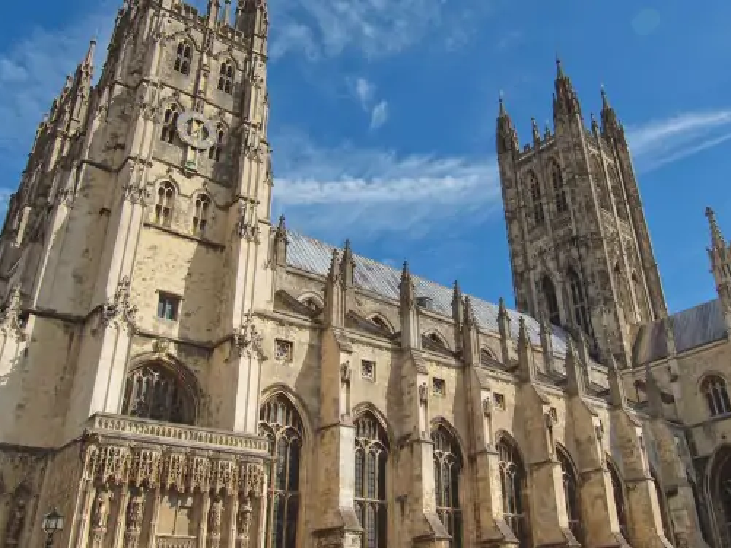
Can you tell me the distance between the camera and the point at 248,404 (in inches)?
814

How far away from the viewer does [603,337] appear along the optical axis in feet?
142

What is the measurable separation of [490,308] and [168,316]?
86.2 feet

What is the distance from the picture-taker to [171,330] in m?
22.5

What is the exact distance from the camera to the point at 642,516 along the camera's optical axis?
97.6ft

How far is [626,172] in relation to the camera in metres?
54.6

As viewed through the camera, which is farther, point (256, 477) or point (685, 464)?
point (685, 464)

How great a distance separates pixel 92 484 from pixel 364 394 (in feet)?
33.1

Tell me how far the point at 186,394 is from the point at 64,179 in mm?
9675

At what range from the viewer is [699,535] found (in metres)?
30.6

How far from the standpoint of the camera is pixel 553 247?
49.7m

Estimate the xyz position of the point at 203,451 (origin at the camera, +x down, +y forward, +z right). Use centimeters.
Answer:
(473, 1844, -430)

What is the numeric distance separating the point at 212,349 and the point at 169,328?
1495 millimetres

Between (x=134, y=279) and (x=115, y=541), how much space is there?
872 centimetres

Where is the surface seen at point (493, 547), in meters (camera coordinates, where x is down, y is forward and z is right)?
(9.67, 23.74, 4.54)

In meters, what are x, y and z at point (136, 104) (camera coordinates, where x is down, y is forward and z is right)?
(-6.32, 25.86, -8.49)

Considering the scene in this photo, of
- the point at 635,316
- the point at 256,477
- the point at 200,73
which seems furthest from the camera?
the point at 635,316

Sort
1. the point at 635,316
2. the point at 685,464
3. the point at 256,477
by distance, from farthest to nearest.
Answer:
1. the point at 635,316
2. the point at 685,464
3. the point at 256,477

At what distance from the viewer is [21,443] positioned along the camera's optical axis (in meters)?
19.5

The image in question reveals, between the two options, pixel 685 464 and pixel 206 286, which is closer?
pixel 206 286

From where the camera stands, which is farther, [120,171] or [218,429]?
[120,171]

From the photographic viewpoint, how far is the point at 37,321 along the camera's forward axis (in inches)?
839

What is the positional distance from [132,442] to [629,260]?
131 feet
